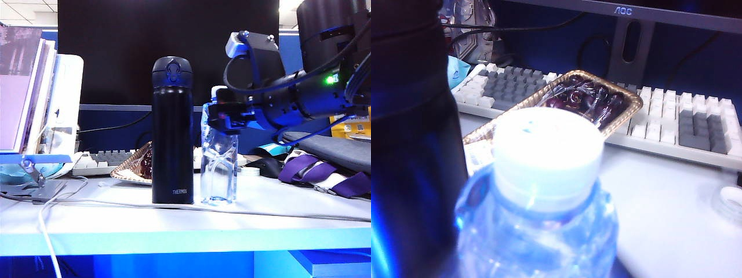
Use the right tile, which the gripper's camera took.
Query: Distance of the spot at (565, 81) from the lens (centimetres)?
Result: It's 40.6 cm away.
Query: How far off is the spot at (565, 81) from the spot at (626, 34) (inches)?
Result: About 6.0 in apart.
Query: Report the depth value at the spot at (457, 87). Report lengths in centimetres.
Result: About 47.0 cm from the camera.
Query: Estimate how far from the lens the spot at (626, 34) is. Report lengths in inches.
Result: 18.1 in or so.
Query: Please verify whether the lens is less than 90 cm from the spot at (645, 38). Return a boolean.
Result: True
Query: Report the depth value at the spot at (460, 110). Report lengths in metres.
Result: About 0.432 m.
